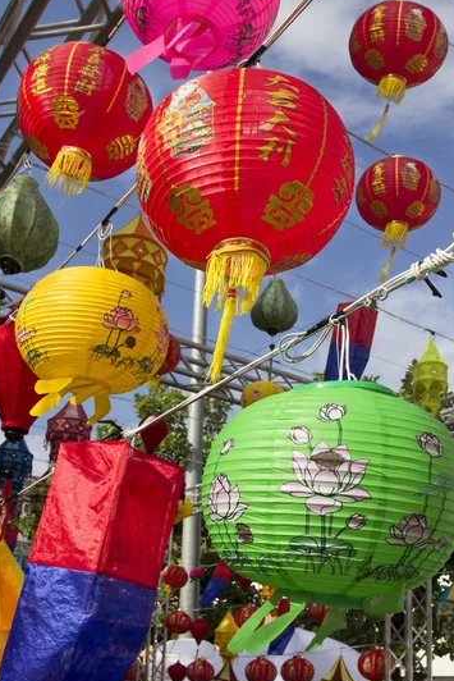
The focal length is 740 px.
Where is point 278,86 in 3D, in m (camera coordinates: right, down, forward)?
(0.14, -0.67, 1.97)

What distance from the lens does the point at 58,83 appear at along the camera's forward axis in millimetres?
2971

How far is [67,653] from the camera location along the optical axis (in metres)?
2.67

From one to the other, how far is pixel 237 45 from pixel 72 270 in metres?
1.01

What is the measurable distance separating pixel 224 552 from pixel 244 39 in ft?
5.15

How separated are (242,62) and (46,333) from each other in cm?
115

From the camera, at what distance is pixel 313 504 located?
156cm

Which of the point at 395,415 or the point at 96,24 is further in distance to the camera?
the point at 96,24

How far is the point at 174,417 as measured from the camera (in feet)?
44.4

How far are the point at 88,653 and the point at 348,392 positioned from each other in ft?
5.30

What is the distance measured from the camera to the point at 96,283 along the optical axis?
2738 millimetres

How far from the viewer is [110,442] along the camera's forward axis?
3.13 meters

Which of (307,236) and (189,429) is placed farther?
(189,429)

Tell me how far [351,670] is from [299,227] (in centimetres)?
788

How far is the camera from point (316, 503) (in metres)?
1.56

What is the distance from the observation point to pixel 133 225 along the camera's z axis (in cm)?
399

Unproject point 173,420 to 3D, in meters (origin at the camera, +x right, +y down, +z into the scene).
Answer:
(-0.99, 1.48, 13.63)

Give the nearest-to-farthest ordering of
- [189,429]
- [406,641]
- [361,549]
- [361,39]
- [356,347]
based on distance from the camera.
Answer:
[361,549], [361,39], [356,347], [406,641], [189,429]

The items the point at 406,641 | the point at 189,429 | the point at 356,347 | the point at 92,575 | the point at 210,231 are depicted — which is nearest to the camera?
the point at 210,231

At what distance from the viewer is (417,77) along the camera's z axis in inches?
139

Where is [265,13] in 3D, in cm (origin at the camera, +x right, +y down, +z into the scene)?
(12, -105, 238)

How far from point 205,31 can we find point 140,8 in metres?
0.22
